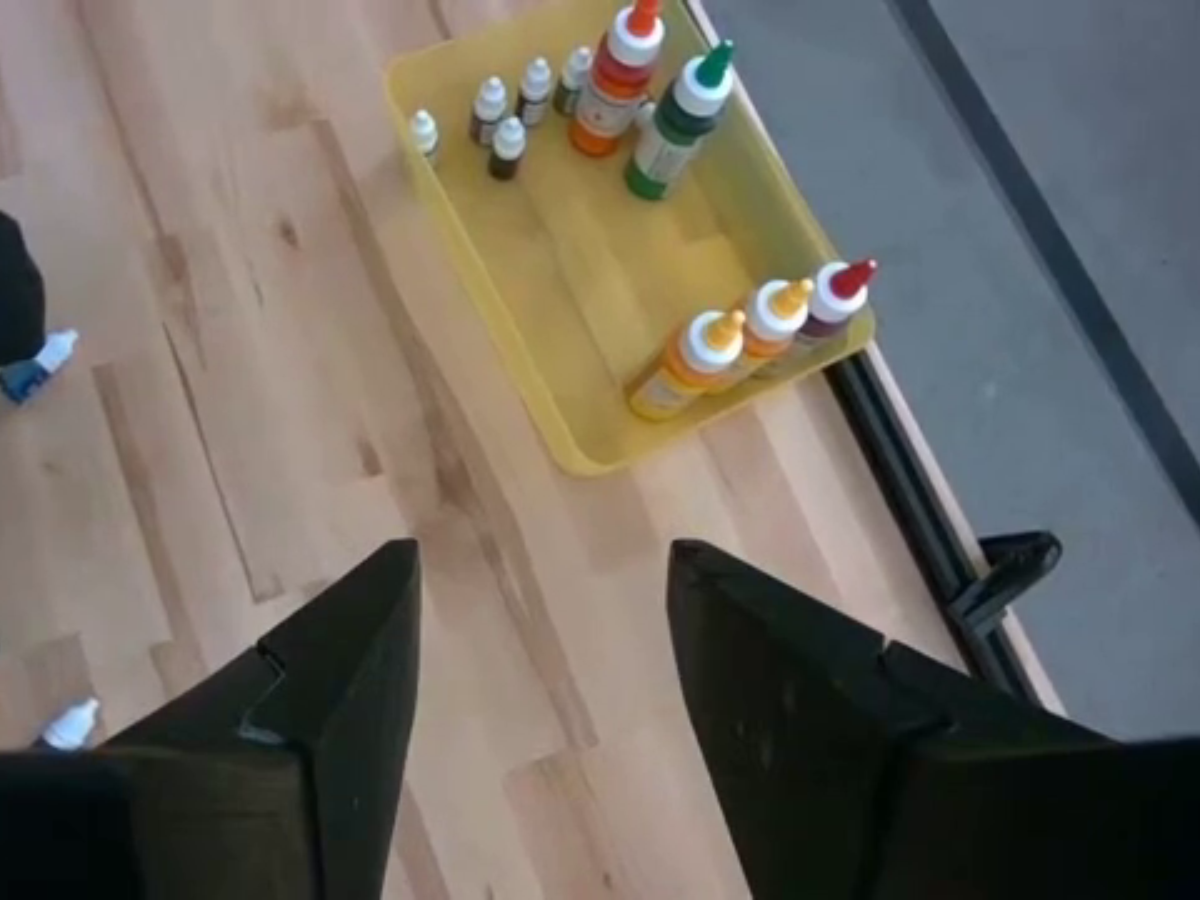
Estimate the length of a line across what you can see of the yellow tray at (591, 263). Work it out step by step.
Actual span ~ 20.6 cm
Opposite edges: (465, 286), (760, 133)
Span in the image = sqrt((760 - 465)**2 + (286 - 133)**2) = 332 px
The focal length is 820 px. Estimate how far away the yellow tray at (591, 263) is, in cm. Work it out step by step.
Distance from the camera = focal length * actual span / span in the image = 820 * 20.6 / 332 = 50.9 cm
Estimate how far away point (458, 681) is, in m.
0.43
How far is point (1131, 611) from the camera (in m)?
1.42
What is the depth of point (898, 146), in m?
1.61
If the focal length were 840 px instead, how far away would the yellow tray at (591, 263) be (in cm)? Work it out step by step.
Distance from the camera = focal length * actual span / span in the image = 840 * 20.6 / 332 = 52.1 cm
